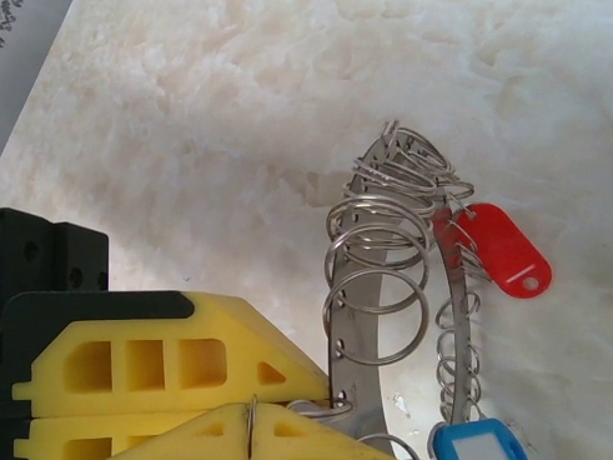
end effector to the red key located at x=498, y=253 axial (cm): 11.7
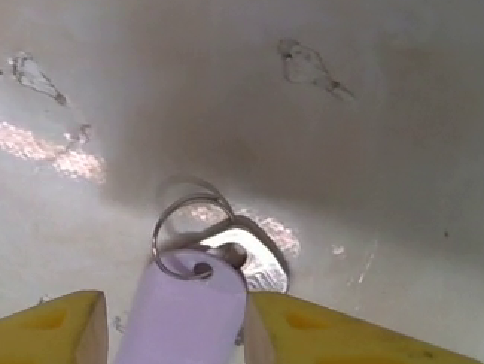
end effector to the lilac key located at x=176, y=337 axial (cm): 2.3
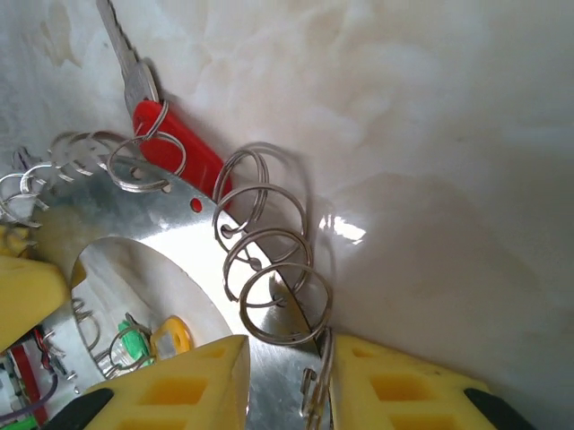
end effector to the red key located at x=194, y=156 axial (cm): 3.6
